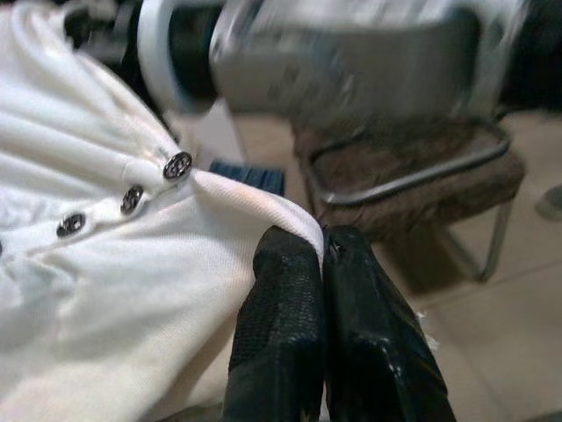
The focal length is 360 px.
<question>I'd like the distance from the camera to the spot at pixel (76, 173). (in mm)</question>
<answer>Looks like 126 mm.</answer>
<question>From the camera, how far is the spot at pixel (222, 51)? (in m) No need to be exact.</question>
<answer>Roughly 0.16 m from the viewpoint.</answer>
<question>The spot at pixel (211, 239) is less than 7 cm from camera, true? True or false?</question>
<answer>False.</answer>
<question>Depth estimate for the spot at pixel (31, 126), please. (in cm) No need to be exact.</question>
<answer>About 13 cm from the camera.</answer>
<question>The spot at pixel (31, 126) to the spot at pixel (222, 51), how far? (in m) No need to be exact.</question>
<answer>Around 0.08 m, point to point.</answer>
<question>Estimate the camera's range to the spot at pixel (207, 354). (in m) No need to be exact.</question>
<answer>Roughly 0.10 m from the viewpoint.</answer>
